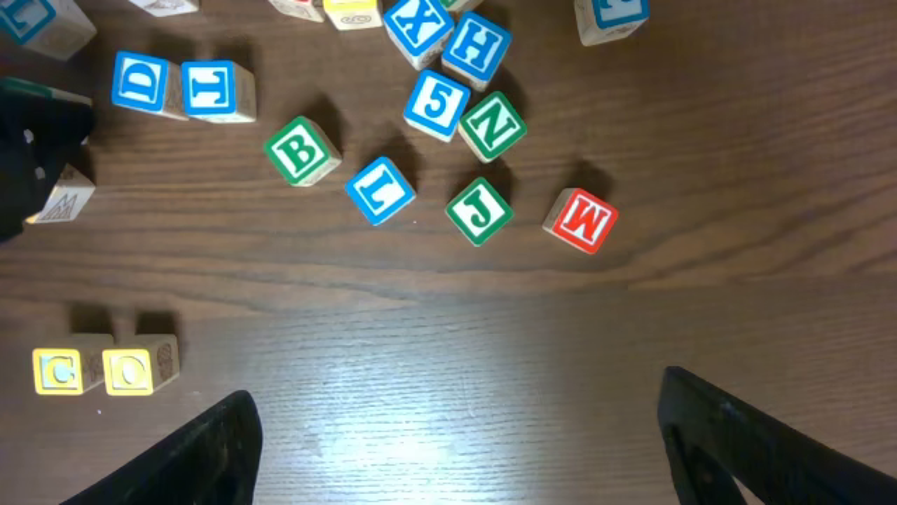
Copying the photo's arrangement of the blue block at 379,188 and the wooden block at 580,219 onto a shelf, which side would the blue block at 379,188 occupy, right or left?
Left.
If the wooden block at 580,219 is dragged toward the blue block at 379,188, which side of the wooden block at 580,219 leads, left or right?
Left.
